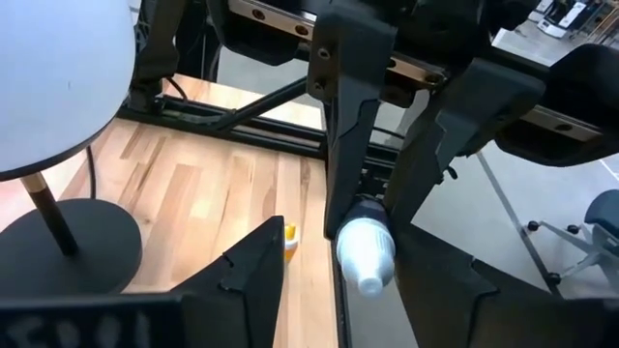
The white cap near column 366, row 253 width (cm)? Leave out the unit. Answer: 1.6
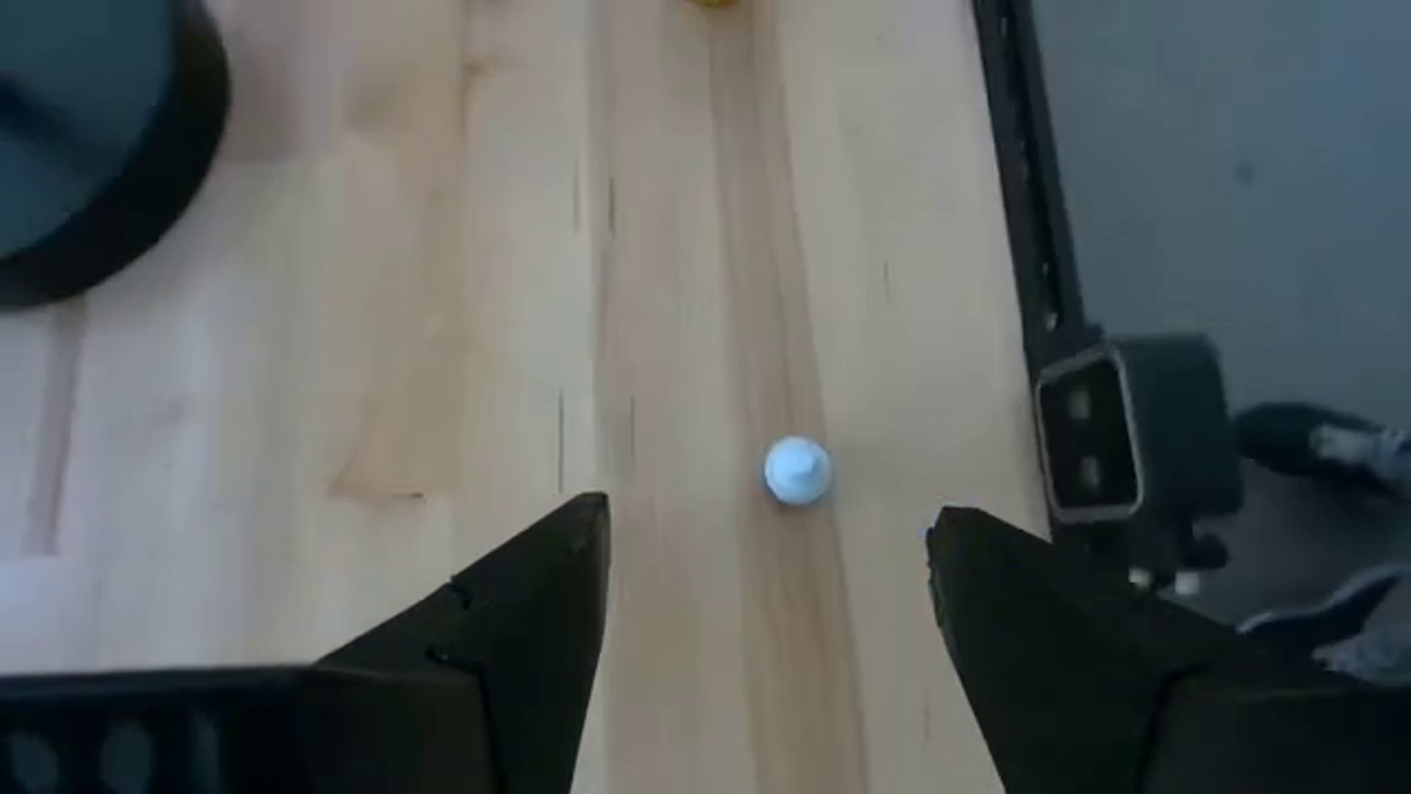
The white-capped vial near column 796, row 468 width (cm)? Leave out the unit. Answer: 1.9
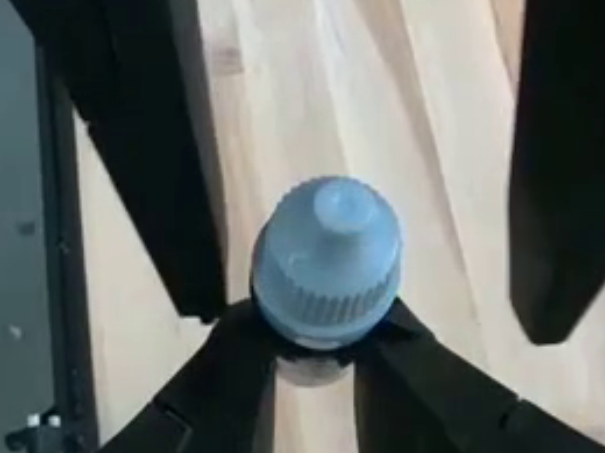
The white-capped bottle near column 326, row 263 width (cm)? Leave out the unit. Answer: 1.8
